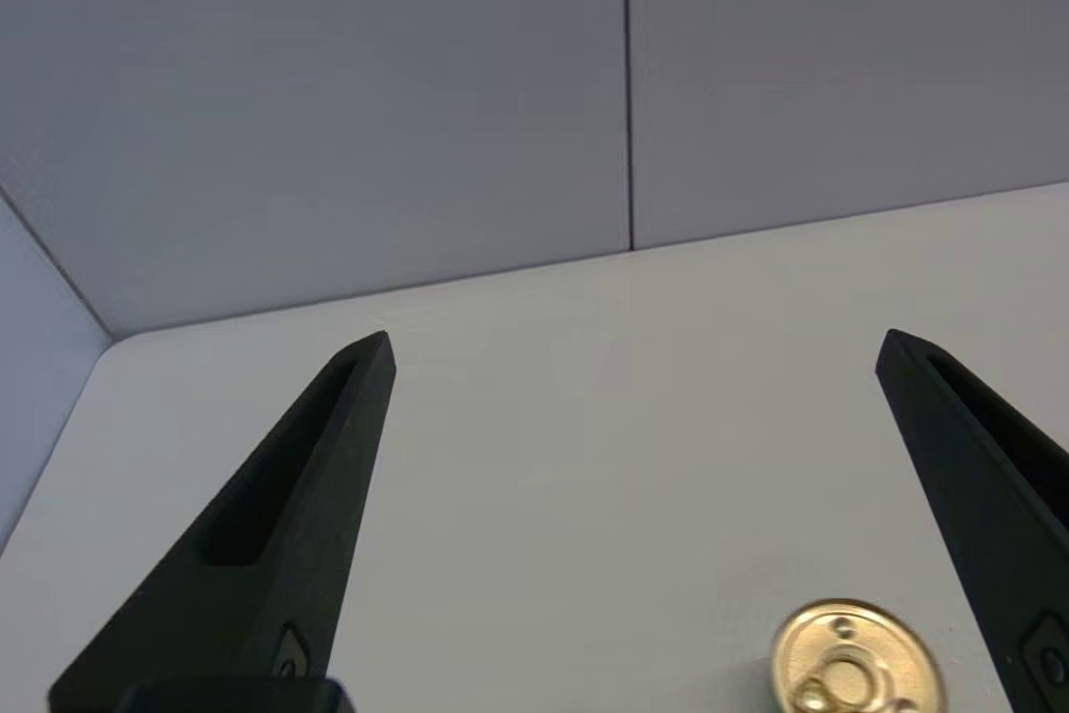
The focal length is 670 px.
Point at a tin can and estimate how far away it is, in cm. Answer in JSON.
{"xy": [858, 683], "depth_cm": 26.6}
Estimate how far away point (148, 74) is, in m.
0.392
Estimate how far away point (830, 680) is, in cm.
26.8
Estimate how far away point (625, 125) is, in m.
0.474
